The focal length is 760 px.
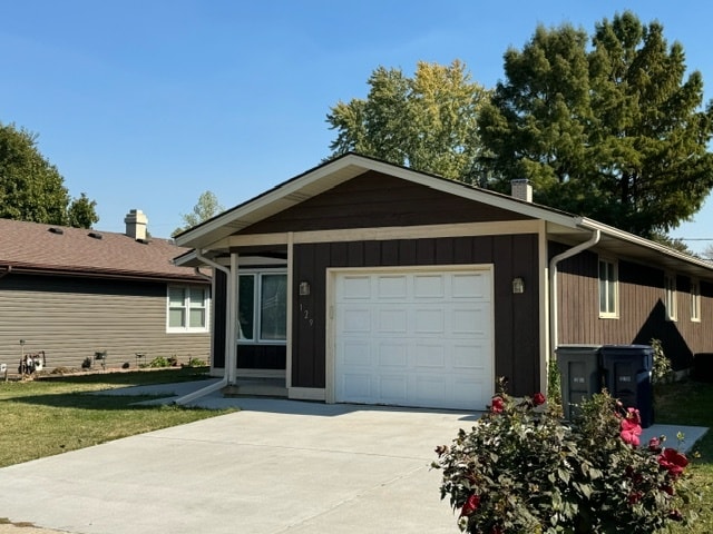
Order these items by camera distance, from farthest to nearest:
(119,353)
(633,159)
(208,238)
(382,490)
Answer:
(633,159) > (119,353) > (208,238) > (382,490)

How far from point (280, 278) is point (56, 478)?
9370mm

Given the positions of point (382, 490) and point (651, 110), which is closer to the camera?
point (382, 490)

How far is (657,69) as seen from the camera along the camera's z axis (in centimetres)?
3459

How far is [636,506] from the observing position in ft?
12.2

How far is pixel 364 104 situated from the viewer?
47.2 metres

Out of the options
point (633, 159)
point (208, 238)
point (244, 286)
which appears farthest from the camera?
point (633, 159)

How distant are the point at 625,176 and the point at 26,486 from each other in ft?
97.8

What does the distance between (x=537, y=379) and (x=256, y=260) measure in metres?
7.74

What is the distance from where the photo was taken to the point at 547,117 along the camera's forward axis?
31500 millimetres

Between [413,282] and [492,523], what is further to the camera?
[413,282]

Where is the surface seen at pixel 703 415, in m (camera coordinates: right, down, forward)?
(5.18, 2.22, 11.35)

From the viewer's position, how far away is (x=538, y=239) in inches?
440

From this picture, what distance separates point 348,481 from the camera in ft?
23.9

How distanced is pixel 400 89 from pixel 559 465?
45.0 m

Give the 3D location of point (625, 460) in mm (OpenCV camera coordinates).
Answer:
(1377, 989, 3891)

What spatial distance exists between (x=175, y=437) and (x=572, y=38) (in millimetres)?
29606

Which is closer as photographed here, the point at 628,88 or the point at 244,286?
the point at 244,286

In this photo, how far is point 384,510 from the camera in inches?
246

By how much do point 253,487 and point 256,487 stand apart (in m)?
0.03

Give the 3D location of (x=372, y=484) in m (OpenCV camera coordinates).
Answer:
(0.15, 2.04, 7.14)

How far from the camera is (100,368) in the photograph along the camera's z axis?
21.1m

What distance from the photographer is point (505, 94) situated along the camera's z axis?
33.5m
